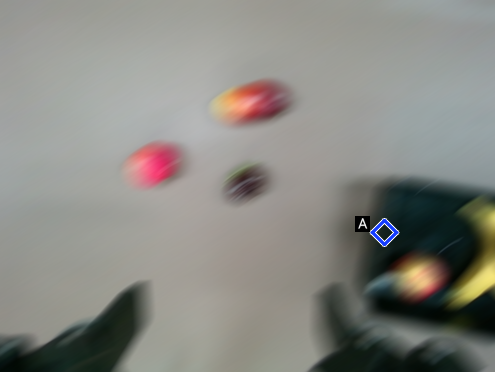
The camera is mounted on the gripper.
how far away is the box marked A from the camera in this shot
0.485 metres
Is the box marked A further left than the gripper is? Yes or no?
no
